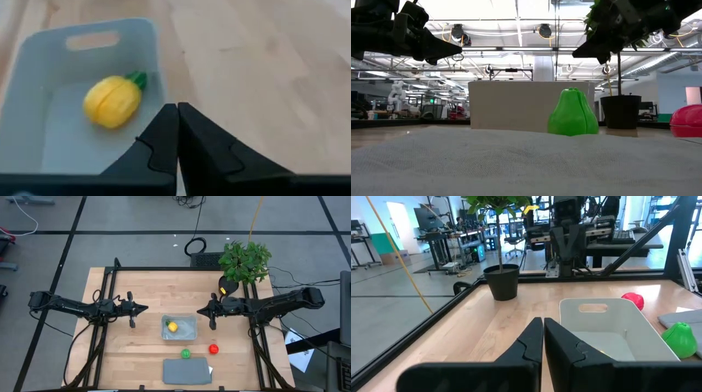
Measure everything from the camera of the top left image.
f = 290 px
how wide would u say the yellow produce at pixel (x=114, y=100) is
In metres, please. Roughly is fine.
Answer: 0.05
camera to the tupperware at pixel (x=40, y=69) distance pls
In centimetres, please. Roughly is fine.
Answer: 31
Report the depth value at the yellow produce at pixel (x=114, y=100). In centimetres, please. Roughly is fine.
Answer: 28
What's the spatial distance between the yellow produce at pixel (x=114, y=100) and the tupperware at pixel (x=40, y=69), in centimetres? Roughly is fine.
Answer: 9
